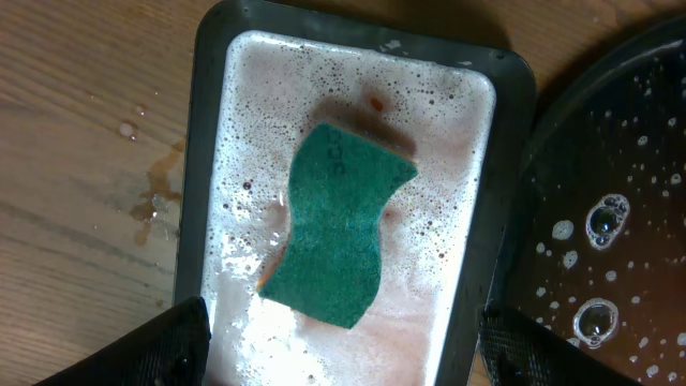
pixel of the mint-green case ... No mint-green case visible.
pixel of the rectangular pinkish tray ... x=202, y=161
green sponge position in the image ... x=338, y=224
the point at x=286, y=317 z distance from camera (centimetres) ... 24
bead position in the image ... Not in frame.
